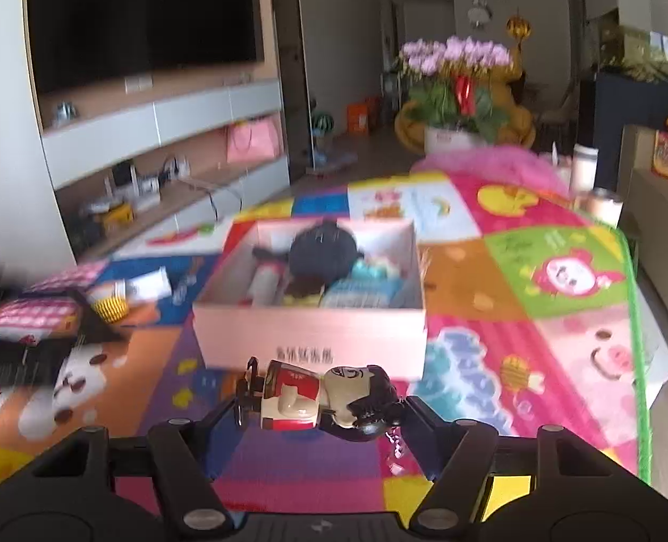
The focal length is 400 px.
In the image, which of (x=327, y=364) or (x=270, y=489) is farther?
(x=327, y=364)

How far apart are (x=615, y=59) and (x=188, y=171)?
2656 millimetres

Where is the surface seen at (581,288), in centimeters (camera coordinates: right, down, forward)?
(31.5, 1.5, 43.4)

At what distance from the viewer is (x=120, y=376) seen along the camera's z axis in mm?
338

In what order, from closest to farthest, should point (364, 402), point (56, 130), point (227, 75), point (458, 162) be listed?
point (364, 402), point (458, 162), point (56, 130), point (227, 75)

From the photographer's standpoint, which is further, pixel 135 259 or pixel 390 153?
pixel 390 153

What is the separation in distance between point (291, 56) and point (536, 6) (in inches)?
148.92

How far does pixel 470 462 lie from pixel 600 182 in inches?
91.11

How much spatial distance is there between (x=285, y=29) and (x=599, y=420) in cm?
274.8

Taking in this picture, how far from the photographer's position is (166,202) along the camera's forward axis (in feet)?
5.710

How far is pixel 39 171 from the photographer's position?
1.000 m

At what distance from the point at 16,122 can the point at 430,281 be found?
126.8cm

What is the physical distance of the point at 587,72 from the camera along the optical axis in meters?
1.750

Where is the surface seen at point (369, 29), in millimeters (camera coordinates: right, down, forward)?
(481, -3177, 4484)

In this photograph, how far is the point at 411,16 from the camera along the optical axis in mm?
4903

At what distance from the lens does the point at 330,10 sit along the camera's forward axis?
342.9cm

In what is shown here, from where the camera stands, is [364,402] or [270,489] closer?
[364,402]

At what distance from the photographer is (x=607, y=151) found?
1715 millimetres

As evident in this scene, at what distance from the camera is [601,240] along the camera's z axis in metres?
0.514

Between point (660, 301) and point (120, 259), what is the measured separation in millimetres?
1697

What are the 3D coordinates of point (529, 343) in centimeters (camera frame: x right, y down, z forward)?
(20.3, 7.1, 37.2)

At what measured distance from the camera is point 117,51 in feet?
4.212

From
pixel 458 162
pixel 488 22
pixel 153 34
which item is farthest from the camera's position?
pixel 488 22
